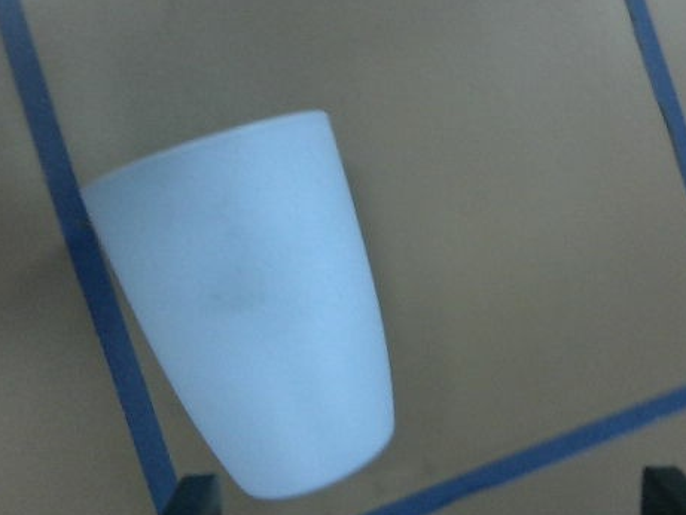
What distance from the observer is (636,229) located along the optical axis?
11.18 inches

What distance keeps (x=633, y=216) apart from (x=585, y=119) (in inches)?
1.78

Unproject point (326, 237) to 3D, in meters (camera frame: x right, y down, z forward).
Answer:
(-0.005, -0.006, 0.204)

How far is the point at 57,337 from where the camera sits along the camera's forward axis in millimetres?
247

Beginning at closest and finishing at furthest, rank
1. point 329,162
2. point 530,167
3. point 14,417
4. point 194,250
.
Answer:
point 194,250 → point 329,162 → point 14,417 → point 530,167

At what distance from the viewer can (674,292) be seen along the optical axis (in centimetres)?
28.5

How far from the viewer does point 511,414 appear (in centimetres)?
27.2

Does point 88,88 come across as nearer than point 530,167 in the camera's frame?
Yes

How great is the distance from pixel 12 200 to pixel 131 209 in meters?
0.076

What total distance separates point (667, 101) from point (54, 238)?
0.825 ft

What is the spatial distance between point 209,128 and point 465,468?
16.2 centimetres

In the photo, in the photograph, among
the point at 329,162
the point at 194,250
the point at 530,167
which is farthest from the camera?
the point at 530,167

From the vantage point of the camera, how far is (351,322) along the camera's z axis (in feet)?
0.691

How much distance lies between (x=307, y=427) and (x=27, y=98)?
0.503 feet

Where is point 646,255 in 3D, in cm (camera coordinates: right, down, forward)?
(12.7, -0.1, 28.4)

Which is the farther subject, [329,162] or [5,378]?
[5,378]

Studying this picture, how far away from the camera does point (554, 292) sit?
0.277 metres

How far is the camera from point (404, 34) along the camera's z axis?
27.2 cm

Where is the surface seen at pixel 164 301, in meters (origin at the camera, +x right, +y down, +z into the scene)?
(-0.051, 0.012, 0.200)

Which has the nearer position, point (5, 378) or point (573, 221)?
point (5, 378)

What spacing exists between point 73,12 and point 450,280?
172 millimetres

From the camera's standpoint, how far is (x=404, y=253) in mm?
268

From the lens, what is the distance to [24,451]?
9.61 inches
